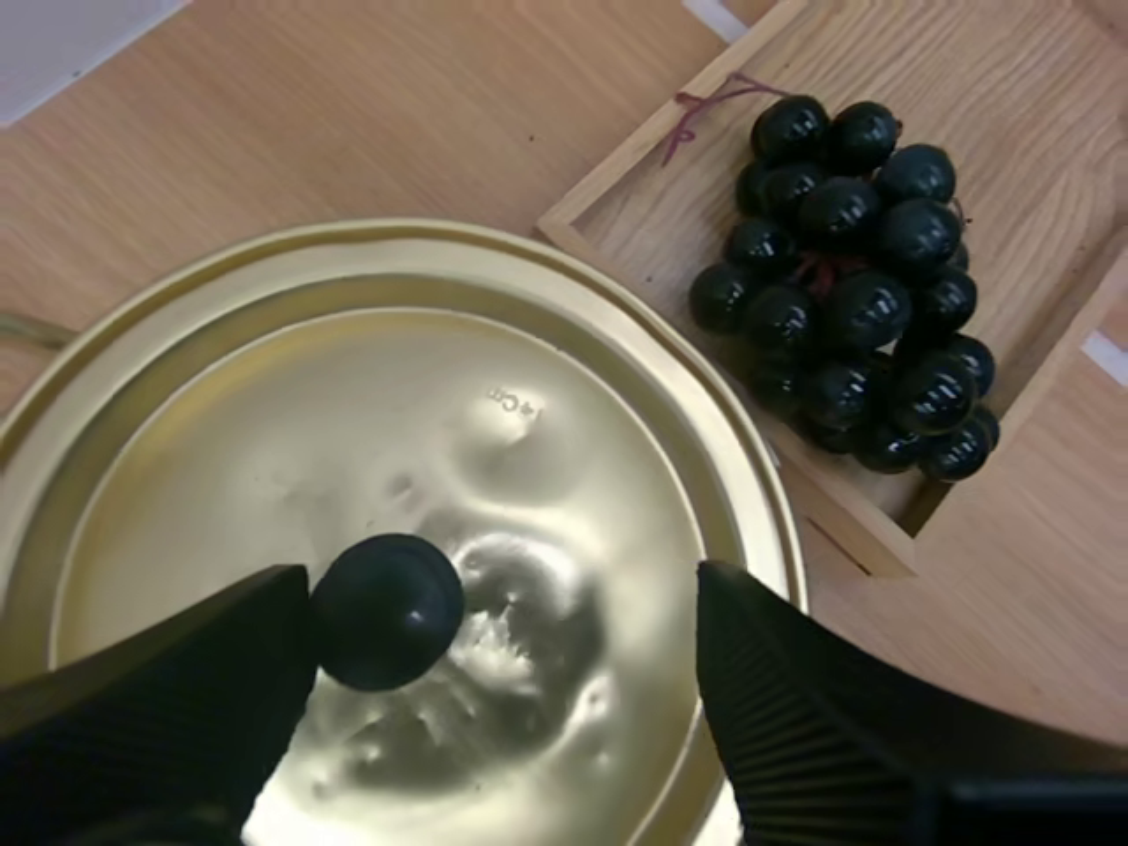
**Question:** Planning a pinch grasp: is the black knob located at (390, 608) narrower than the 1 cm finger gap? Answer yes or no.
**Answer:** No

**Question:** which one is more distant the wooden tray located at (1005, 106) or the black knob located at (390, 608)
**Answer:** wooden tray

